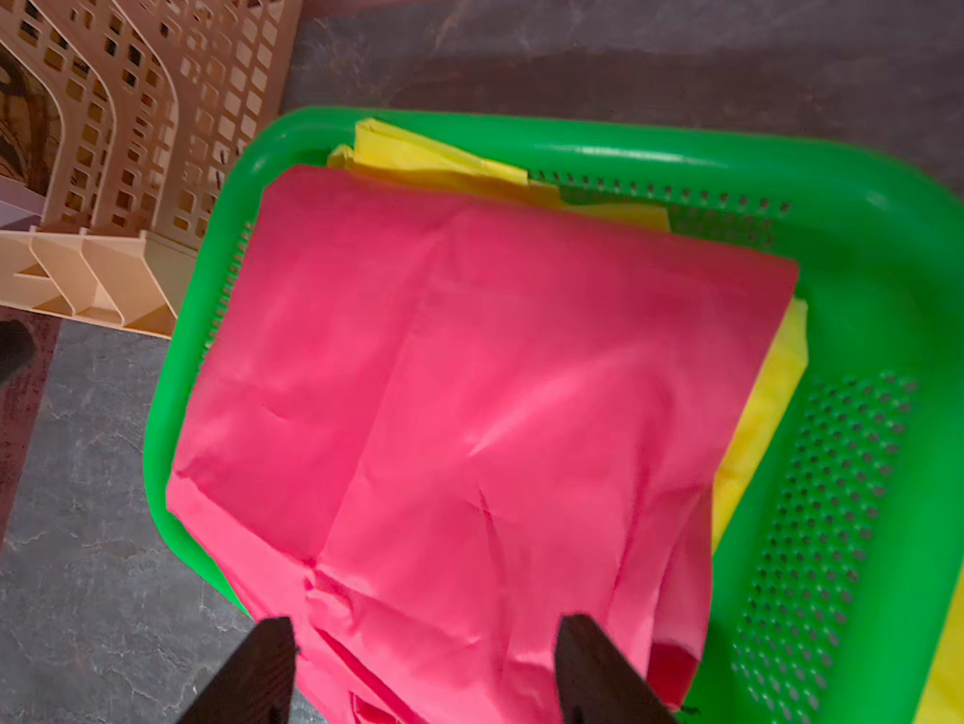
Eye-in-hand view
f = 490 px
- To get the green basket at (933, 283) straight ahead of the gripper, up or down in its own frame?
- To aim directly at the green basket at (933, 283), the end effector must shift, in its own frame, up.
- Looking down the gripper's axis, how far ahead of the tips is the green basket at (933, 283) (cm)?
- The approach-axis offset between the TCP and the green basket at (933, 283) is 9.7 cm.
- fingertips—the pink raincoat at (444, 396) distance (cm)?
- The gap from the gripper tips to the pink raincoat at (444, 396) is around 12.8 cm.
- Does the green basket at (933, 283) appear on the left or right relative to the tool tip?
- With the gripper as reference, the green basket at (933, 283) sits to the right.
